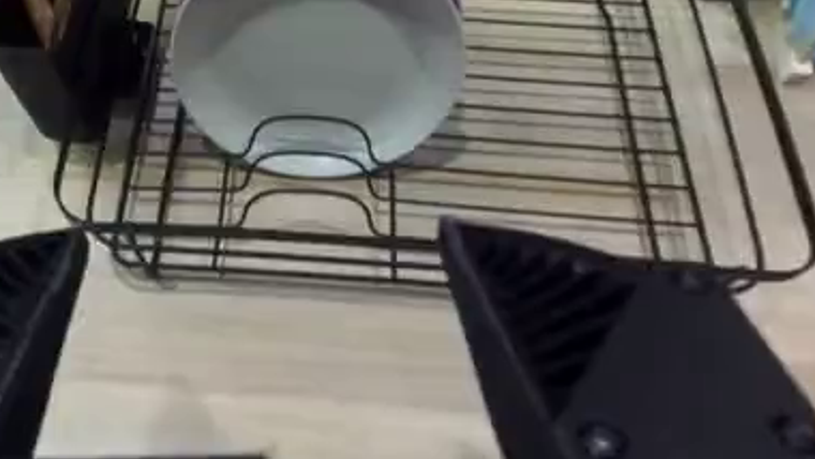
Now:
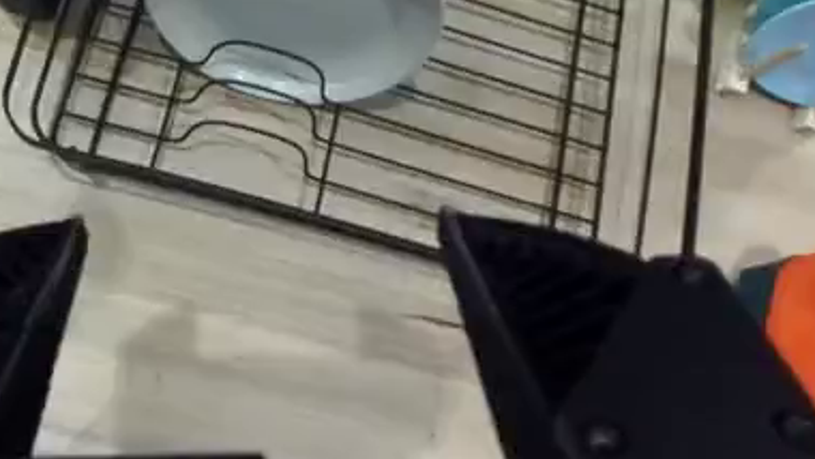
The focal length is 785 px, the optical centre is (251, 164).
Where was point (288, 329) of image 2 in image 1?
[396, 400]
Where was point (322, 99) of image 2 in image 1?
[373, 162]
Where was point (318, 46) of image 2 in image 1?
[355, 106]
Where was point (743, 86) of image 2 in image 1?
[808, 69]
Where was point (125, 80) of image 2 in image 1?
[177, 184]
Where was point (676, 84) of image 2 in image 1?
[736, 83]
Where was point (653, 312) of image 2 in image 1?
on the gripper
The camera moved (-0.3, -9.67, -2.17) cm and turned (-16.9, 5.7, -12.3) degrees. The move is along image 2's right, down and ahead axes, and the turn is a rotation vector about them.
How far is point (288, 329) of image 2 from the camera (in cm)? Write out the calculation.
In image 1: (396, 400)
Lens distortion: small
Without the rotation = (396, 400) rotated by (16.9, -5.7, 12.3) degrees = (285, 178)
Parallax in y = 178 - 329 = -151 px
Pixels from centre = 178 - 164 = 14 px
Depth = (focal length · move down - pixels from centre · move ahead) / parallax = (785 · (-9.67) - 14 · (-2.17)) / (-151) = (-7590.95 - (-30.38)) / (-151) = -7560.57 / (-151) = 50.1 cm
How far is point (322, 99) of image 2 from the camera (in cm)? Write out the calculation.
In image 1: (373, 162)
Lens distortion: small
Without the rotation = (373, 162) rotated by (16.9, -5.7, 12.3) degrees = (320, -55)
Parallax in y = -55 - 99 = -154 px
Pixels from centre = -55 - 164 = -219 px
Depth = (focal length · move down - pixels from centre · move ahead) / parallax = (785 · (-9.67) - (-219) · (-2.17)) / (-154) = (-7590.95 - 475.23) / (-154) = -8066.18 / (-154) = 52.4 cm
